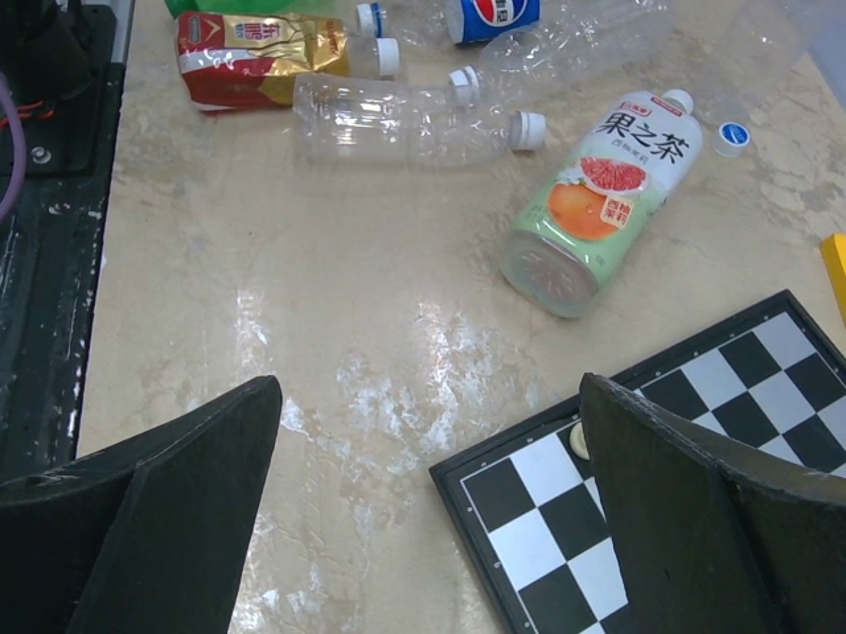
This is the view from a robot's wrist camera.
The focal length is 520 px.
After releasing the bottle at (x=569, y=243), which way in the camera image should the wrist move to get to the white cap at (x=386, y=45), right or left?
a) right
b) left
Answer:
b) left
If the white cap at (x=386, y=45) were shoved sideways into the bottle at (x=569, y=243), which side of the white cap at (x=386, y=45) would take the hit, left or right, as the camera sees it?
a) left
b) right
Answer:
b) right
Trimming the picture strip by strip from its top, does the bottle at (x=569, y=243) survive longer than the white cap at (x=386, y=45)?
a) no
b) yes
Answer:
b) yes
